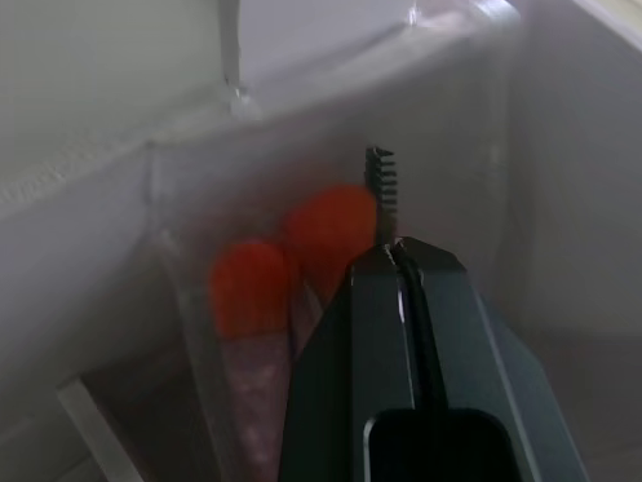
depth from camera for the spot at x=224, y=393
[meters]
roughly 0.10m
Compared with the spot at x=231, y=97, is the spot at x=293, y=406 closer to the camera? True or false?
true
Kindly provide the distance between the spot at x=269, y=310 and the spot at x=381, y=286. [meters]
roughly 0.03m
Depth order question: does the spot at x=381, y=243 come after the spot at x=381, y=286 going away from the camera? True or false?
true
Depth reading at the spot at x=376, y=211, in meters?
roughly 0.10m
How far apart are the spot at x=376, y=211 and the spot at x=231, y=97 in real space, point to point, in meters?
roughly 0.04m
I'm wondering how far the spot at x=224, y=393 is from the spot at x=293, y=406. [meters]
roughly 0.04m
